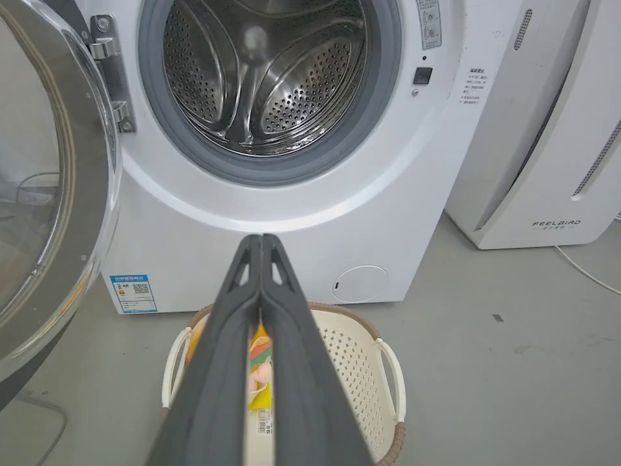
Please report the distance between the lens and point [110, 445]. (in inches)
Roughly 17.9 in
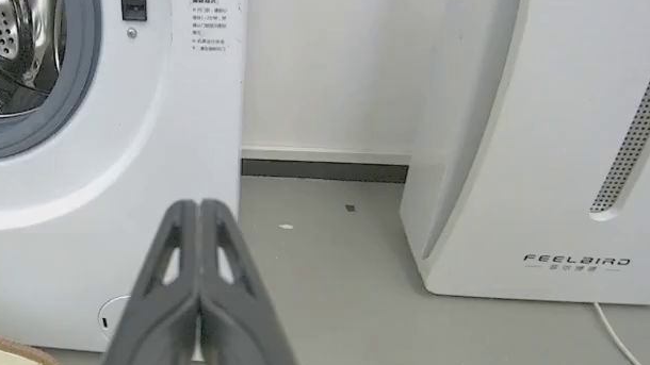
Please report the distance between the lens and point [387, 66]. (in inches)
Roughly 39.8 in
